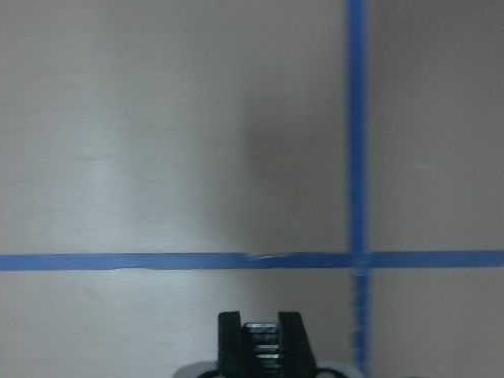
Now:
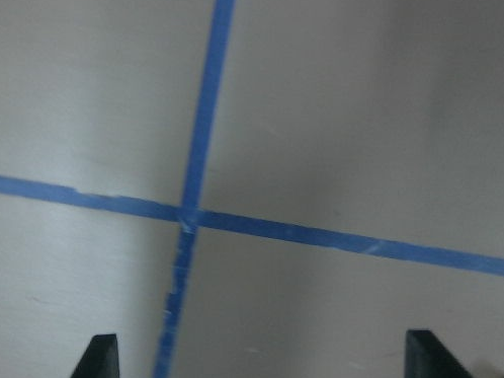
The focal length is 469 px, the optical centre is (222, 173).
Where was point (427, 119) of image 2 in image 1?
out of view
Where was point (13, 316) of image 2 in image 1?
hidden
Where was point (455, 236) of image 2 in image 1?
out of view
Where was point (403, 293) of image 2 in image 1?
out of view
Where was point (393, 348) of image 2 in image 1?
out of view
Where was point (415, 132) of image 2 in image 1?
out of view
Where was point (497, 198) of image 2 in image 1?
out of view
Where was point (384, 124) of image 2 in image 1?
out of view
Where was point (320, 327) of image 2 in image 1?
out of view
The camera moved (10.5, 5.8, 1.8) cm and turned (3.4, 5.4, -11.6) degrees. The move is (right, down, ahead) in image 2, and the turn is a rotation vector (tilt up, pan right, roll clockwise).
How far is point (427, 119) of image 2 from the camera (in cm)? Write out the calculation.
Match in image 1: out of view, so can't triangulate
Depth by eye ≈ 24.5 cm
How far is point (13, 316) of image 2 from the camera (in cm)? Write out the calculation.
Match in image 1: hidden, so can't triangulate
Depth by eye ≈ 26.9 cm
